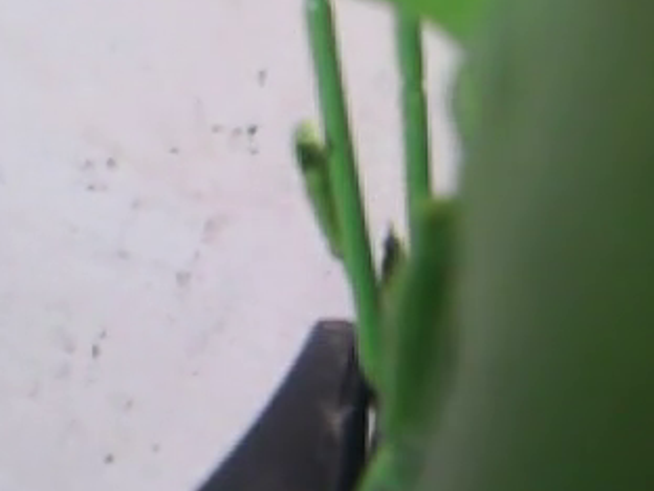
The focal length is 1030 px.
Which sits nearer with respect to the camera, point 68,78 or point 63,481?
point 68,78

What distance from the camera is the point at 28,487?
174 mm

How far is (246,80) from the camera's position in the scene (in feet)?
0.487

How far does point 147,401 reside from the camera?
0.551 feet

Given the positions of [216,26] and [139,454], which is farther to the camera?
[139,454]

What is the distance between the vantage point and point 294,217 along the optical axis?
15.6 cm

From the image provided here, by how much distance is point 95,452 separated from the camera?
0.562 ft

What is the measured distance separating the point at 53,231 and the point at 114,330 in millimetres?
18

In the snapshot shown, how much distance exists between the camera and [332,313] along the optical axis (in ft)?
0.533

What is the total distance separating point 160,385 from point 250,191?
0.113 feet

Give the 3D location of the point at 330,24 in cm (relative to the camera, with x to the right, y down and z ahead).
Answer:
(0.0, -3.1, 14.4)

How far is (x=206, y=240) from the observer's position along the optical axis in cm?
15.8

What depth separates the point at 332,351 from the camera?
10.9 centimetres

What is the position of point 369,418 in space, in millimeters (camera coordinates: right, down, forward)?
(4, 15, 95)

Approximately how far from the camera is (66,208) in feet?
0.513

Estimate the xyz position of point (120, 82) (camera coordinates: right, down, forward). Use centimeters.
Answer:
(-2.9, -2.3, 14.9)

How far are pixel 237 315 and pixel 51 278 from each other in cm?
2.8

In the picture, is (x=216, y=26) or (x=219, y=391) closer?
(x=216, y=26)

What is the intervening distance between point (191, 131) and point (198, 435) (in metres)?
0.050
